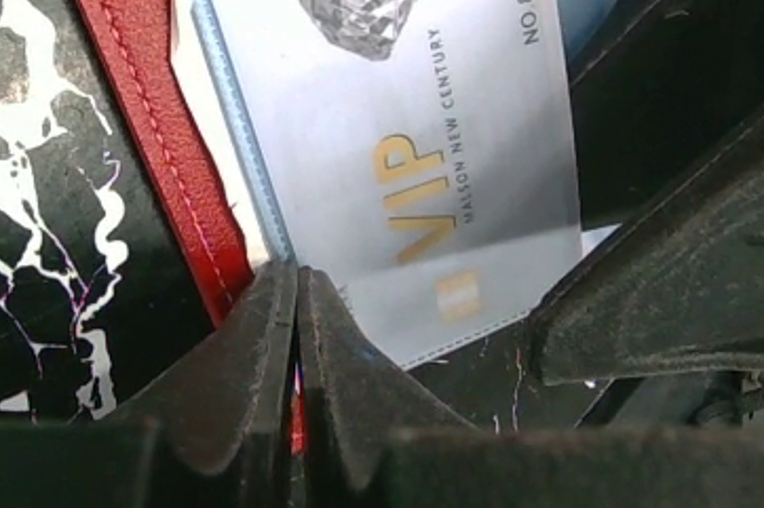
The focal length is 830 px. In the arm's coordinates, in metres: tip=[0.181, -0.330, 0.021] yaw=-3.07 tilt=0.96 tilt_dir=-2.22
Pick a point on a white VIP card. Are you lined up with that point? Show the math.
White VIP card: at (389, 38)
Going straight down, the gripper lands at: (272, 276)
Error right in the image ~ 0.006 m
Error up in the image ~ 0.044 m
Image right, in the arm's axes = (cos(yaw), sin(yaw)) = (cos(-3.07), sin(-3.07)) = (-0.997, -0.072)
Image up, in the arm's axes = (-sin(yaw), cos(yaw)) = (0.072, -0.997)
Move = error right * image right + error up * image up = 0.006 * (-0.997, -0.072) + 0.044 * (0.072, -0.997) = (-0.003, -0.044) m
Goal = tip + move = (0.181, -0.330) + (-0.003, -0.044) = (0.178, -0.374) m
Length of the move = sqrt((-0.003)**2 + (-0.044)**2) = 0.044 m
Lined up (within 0.02 m)? 0.044 >= 0.02, so no
